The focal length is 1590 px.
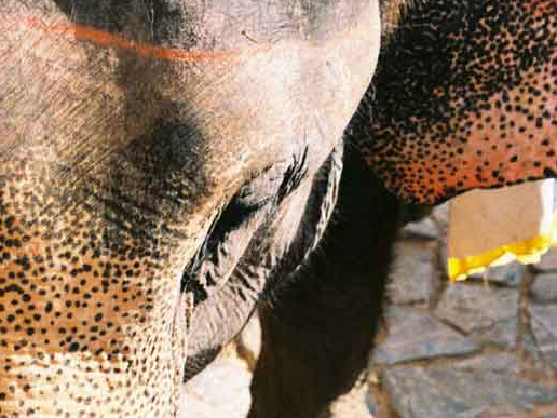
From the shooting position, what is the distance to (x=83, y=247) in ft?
3.41

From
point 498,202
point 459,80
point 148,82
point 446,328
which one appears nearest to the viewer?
point 148,82

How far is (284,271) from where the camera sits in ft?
5.83

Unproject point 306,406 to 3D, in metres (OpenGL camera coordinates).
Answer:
(0.04, -0.31, -2.52)

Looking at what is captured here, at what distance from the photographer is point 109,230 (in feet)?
3.43

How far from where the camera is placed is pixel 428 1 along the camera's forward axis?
1.52m

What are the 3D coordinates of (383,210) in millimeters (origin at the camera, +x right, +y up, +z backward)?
(138, -1, -2078)

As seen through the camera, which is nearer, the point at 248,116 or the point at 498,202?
the point at 248,116

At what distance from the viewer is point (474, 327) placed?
3006 millimetres

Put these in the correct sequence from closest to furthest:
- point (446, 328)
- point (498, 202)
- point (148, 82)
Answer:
point (148, 82), point (498, 202), point (446, 328)

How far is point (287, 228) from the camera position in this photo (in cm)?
159

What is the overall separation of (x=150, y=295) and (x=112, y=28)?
194 mm

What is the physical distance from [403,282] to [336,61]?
6.55 ft

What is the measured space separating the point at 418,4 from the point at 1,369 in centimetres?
64

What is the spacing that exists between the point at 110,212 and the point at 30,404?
0.45ft

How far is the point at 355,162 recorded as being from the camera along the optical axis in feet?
6.16

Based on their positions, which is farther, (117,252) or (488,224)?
(488,224)

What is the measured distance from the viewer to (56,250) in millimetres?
1029

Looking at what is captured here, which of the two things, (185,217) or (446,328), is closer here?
(185,217)

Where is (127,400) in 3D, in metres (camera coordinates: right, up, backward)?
(-0.10, -0.13, -1.11)

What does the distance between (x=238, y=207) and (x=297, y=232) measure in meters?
0.50

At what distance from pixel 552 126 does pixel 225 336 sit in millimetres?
423

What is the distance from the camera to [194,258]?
122 centimetres
